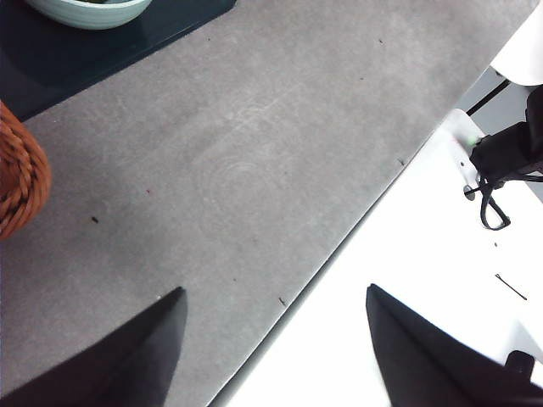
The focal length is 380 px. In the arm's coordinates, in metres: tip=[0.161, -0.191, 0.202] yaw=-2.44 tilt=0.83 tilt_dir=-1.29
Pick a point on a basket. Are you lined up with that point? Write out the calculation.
Basket: pixel (25, 171)
Where the gripper would land, going straight down: (177, 333)
Offset right in the picture ~ -0.101 m
Offset up in the picture ~ 0.077 m
Picture right, in the arm's axes = (cos(yaw), sin(yaw)) = (cos(-2.44), sin(-2.44)) = (-0.764, -0.645)
Picture up, in the arm's axes = (-sin(yaw), cos(yaw)) = (0.645, -0.764)
Move = offset right * picture right + offset up * picture up = -0.101 * (-0.764, -0.645) + 0.077 * (0.645, -0.764) = (0.127, 0.006) m
New position = tip + move = (0.161, -0.191) + (0.127, 0.006) = (0.288, -0.185) m
Distance to move = sqrt(0.127**2 + 0.006**2) = 0.127 m
Lined up (within 0.02 m)? 0.127 >= 0.02, so no
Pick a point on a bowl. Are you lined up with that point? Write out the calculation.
Bowl: pixel (78, 19)
Where the gripper would land, going straight down: (177, 333)
Offset right in the picture ~ -0.100 m
Offset up in the picture ~ 0.219 m
Picture right, in the arm's axes = (cos(yaw), sin(yaw)) = (cos(-2.44), sin(-2.44)) = (-0.764, -0.645)
Picture up, in the arm's axes = (-sin(yaw), cos(yaw)) = (0.645, -0.764)
Move = offset right * picture right + offset up * picture up = -0.100 * (-0.764, -0.645) + 0.219 * (0.645, -0.764) = (0.218, -0.103) m
New position = tip + move = (0.161, -0.191) + (0.218, -0.103) = (0.379, -0.294) m
Distance to move = sqrt(0.218**2 + (-0.103)**2) = 0.241 m
Lined up (within 0.02 m)? 0.241 >= 0.02, so no
